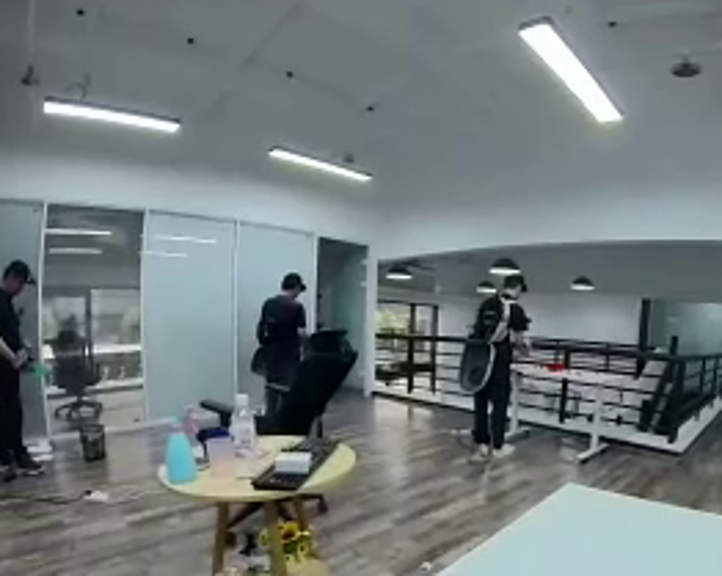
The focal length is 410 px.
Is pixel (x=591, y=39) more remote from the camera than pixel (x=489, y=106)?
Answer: No.
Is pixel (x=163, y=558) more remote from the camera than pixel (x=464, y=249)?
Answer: No.
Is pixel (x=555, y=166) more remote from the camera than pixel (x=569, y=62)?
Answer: Yes.
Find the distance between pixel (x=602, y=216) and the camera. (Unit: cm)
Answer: About 386 centimetres.
